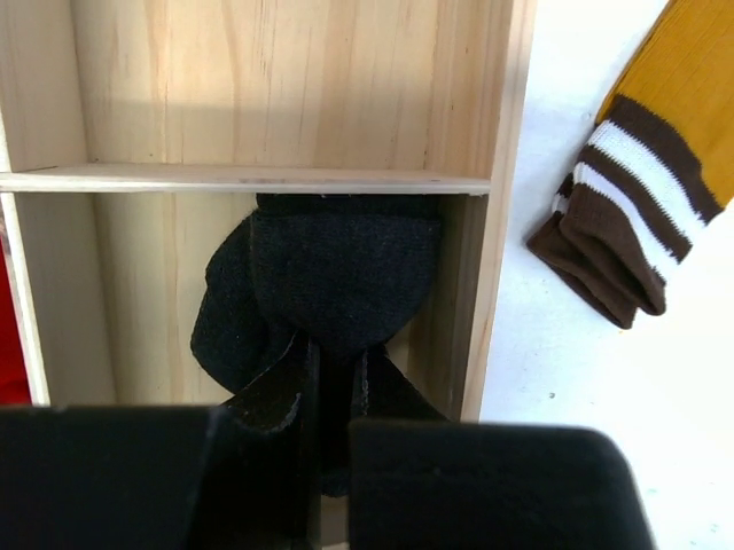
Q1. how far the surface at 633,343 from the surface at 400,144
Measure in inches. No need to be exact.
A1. 6 in

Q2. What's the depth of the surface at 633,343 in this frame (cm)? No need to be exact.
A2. 20 cm

